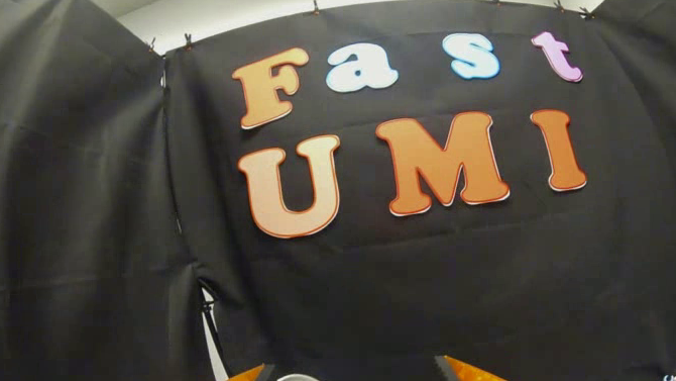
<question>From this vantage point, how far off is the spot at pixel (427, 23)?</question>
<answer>1.192m.</answer>
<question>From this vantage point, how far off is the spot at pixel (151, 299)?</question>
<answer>0.884m.</answer>
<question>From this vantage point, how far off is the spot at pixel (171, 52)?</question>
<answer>1.330m.</answer>
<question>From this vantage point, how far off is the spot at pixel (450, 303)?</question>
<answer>0.980m.</answer>
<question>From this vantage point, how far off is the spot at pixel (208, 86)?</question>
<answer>1.253m.</answer>
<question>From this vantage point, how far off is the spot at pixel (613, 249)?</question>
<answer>0.906m.</answer>
